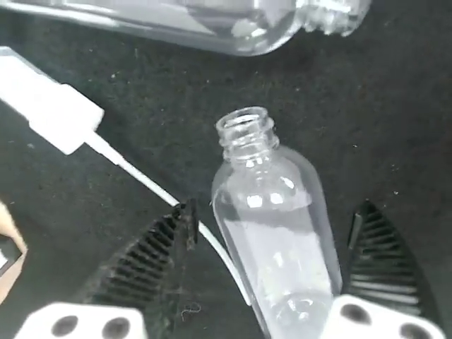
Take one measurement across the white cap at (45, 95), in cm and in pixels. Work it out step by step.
Real size ~ 1.8 cm
Edge pixels: (28, 120), (55, 81)
Size in the image = sqrt((55 - 28)**2 + (120 - 81)**2) = 47 px
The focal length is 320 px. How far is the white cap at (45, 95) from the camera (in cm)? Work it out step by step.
Distance = focal length * real size / size in the image = 320 * 1.8 / 47 = 12.3 cm
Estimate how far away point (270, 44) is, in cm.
11.9
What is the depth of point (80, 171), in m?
0.148
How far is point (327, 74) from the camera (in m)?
0.125
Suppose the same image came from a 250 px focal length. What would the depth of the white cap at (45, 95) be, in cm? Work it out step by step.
Distance = focal length * real size / size in the image = 250 * 1.8 / 47 = 9.6 cm
